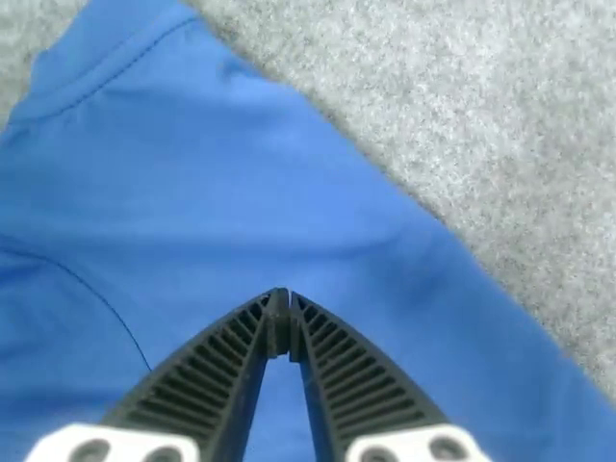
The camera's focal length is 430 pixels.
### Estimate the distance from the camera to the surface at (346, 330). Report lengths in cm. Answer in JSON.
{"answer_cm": 10.9}

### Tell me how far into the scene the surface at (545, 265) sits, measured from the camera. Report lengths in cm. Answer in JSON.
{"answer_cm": 19.9}

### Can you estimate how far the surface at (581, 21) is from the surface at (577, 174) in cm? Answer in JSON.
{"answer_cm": 6.8}

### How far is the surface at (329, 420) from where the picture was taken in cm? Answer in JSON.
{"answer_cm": 8.3}

